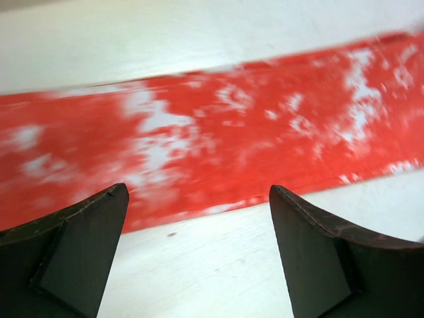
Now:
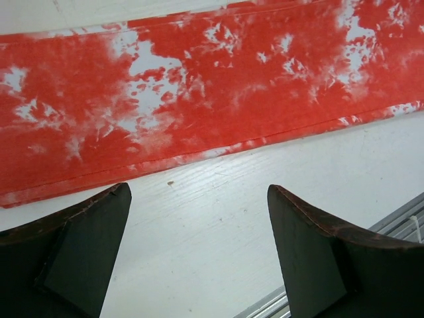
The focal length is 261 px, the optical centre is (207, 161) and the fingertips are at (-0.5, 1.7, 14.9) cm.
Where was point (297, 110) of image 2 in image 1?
[301, 168]
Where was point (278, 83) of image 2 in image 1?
[285, 140]
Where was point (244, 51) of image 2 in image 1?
[254, 110]
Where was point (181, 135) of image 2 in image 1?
[187, 190]
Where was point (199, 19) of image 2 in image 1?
[213, 80]
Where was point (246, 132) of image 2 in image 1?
[250, 188]
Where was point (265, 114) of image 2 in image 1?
[270, 171]
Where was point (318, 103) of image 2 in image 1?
[322, 160]
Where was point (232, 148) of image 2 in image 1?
[235, 204]
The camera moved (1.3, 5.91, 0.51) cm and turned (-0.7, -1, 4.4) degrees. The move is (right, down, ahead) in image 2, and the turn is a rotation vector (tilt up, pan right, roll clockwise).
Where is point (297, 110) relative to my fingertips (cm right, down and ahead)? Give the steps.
In image 1: (301, 168)
Lens distortion: small
Without the rotation = (301, 168) rotated by (0.7, 1, -4.4) degrees = (306, 157)
Disparity in y = 157 - 110 = 47 px
Pixels from centre = 157 - 161 = -4 px
Depth = (focal length · move down - pixels from centre · move ahead) / disparity = (261 · 5.91 - (-4) · 0.51) / 47 = (1542.51 - (-2.04)) / 47 = 1544.55 / 47 = 32.9 cm
Right of the camera = (x - centre x) · depth / focal length = (297 - 207) · 32.9 / 261 = 11.3 cm
Down from the camera = (y - centre y) · depth / focal length = (110 - 161) · 32.9 / 261 = -6.4 cm
Offset = (right, down, depth) - fingertips = (11.3, -6.4, 32.9) - (-0.5, 1.7, 14.9) = (11.8, -8.1, 18.0) cm
Would closing now pinch that exact spot? no
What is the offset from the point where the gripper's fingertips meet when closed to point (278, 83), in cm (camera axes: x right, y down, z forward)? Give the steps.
In image 1: (285, 140)
Lens distortion: small
Without the rotation = (285, 140) rotated by (0.7, 1, -4.4) degrees = (288, 131)
Disparity in y = 131 - 83 = 48 px
Pixels from centre = 131 - 161 = -30 px
Depth = (focal length · move down - pixels from centre · move ahead) / disparity = (261 · 5.91 - (-30) · 0.51) / 48 = (1542.51 - (-15.3)) / 48 = 1557.81 / 48 = 32.5 cm
Right of the camera ≈ 9.0 cm
Down from the camera ≈ -9.8 cm
Offset = (right, down, depth) - fingertips = (9.0, -9.8, 32.5) - (-0.5, 1.7, 14.9) = (9.5, -11.5, 17.6) cm
Would closing now pinch that exact spot? no
